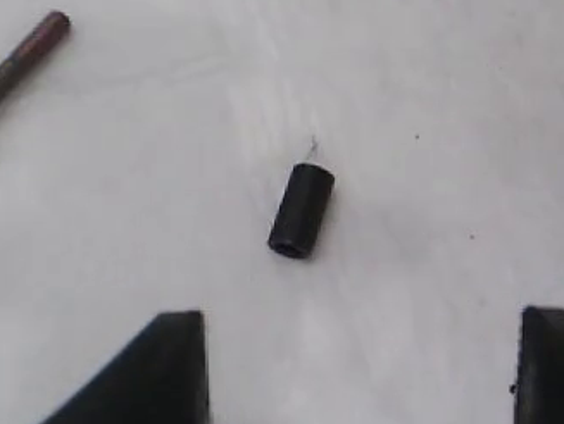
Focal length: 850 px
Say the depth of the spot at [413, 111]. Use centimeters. 35.8 centimeters.
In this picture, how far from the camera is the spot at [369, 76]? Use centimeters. 36.0 centimeters.
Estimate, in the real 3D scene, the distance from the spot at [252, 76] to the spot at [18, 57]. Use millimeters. 90 millimeters.
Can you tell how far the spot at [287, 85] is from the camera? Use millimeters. 352 millimeters.
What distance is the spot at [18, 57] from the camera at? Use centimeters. 32.9 centimeters.
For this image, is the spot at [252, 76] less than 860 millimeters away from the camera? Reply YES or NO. YES.
